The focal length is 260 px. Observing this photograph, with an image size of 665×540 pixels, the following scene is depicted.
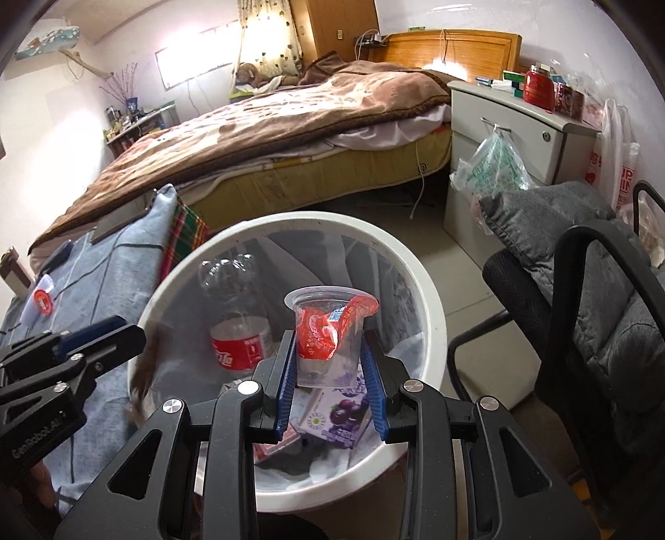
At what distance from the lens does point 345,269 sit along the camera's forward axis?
24.8 cm

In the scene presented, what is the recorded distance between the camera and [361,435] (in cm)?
17.3

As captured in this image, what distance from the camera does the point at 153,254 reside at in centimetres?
27.7

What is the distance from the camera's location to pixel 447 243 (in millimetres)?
873

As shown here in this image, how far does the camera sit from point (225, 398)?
0.071 metres

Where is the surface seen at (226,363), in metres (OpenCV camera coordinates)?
(-0.090, 0.079, 0.210)

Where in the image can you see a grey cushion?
(602, 290)

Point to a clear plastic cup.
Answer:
(329,327)

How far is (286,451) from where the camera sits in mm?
175

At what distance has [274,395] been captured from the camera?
7.5 cm

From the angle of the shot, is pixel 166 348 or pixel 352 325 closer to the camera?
pixel 352 325

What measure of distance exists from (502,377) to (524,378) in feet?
0.249

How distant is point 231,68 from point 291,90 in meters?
1.144

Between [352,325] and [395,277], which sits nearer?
[352,325]

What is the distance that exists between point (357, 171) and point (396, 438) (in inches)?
29.27

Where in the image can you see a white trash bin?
(431, 298)

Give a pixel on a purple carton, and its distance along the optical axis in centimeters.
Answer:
(345,415), 18.0 centimeters

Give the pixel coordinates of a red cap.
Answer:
(43, 300)

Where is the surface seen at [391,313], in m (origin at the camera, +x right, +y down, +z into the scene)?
(0.060, 0.034, 0.226)

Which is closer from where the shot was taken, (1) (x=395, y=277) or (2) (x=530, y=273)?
(1) (x=395, y=277)

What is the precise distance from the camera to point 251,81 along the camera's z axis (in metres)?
1.882

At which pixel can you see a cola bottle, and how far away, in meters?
[241, 344], 0.209 meters

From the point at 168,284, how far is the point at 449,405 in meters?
0.233
